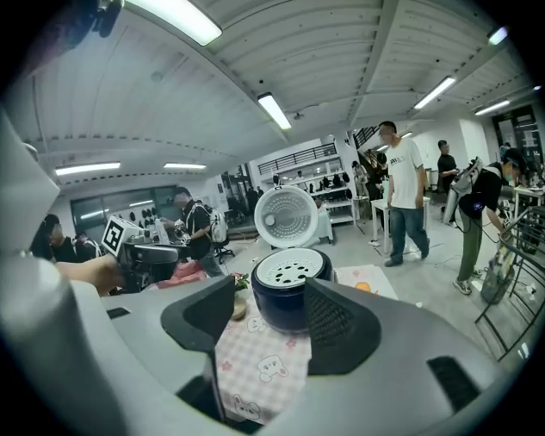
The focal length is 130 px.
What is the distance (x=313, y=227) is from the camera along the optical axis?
1.712 feet

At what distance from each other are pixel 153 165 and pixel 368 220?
600.5 centimetres

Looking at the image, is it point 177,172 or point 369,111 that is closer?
point 369,111

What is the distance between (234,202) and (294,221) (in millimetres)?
4639

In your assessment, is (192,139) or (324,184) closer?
(192,139)

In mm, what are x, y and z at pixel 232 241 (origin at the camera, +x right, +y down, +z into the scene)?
(-1304, 785, 4162)

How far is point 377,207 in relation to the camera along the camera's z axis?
172.5cm

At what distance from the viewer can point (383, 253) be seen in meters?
1.657

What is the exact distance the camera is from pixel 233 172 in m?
4.798

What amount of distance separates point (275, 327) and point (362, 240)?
2.567m

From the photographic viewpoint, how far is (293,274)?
43.0cm

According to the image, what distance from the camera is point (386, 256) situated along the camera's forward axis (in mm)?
1582

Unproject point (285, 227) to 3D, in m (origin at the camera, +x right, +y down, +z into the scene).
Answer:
(0.056, 0.043, 0.560)

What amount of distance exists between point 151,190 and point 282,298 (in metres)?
5.083

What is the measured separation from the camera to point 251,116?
221.3cm

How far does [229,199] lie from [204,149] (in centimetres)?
217.0

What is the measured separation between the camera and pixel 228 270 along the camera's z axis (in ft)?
7.872

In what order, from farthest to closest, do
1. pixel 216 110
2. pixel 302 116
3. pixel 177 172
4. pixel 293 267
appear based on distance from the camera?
1. pixel 177 172
2. pixel 302 116
3. pixel 216 110
4. pixel 293 267

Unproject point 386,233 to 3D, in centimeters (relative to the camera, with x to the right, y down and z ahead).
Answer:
(171.9, 23.6, 160.5)

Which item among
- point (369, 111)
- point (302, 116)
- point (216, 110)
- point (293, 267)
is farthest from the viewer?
point (369, 111)

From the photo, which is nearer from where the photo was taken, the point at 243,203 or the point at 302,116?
the point at 302,116

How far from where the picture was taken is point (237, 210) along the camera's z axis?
4898 mm

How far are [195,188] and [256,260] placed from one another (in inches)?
155.64
